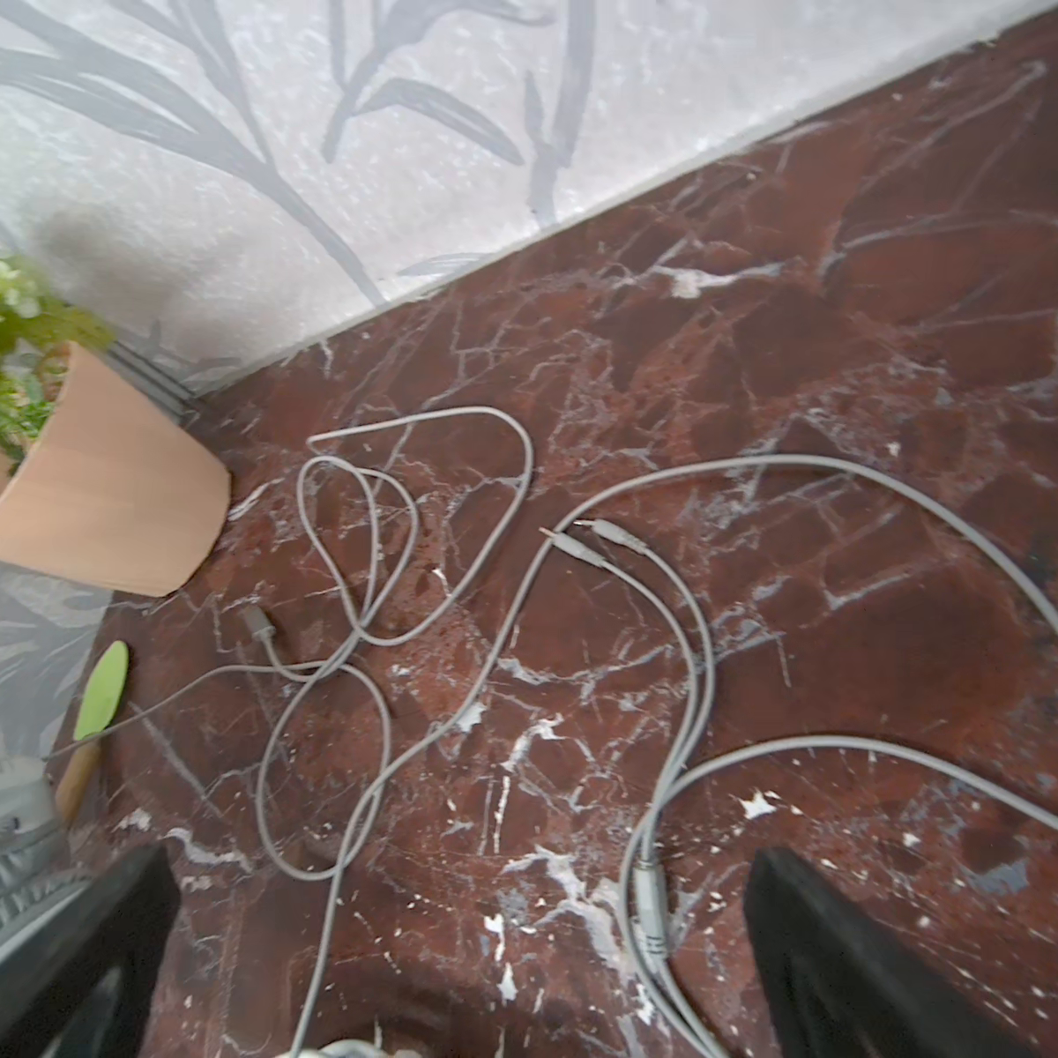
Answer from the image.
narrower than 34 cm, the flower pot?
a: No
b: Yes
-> b
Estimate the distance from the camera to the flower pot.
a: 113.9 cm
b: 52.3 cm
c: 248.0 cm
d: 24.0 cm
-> b
